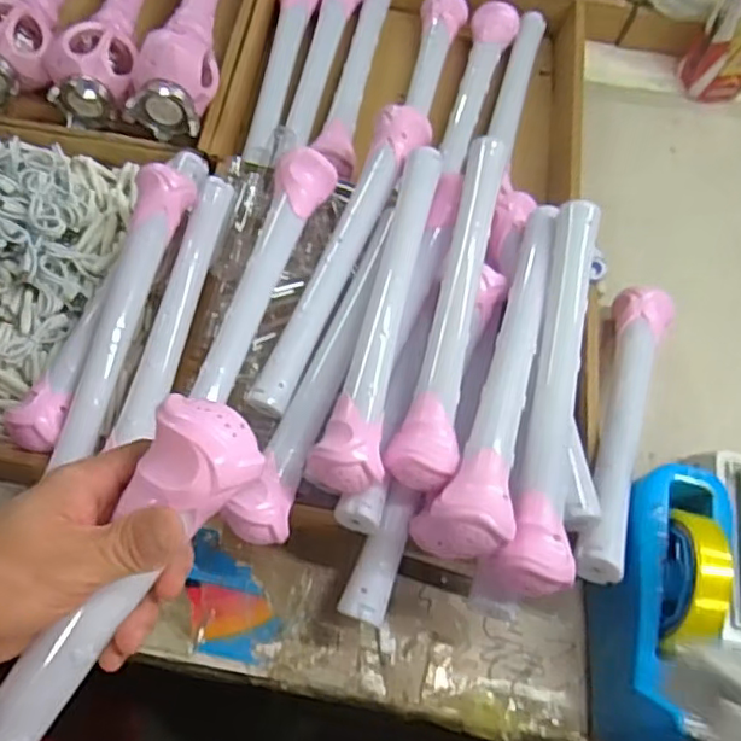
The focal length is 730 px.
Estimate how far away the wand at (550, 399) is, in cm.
54.3
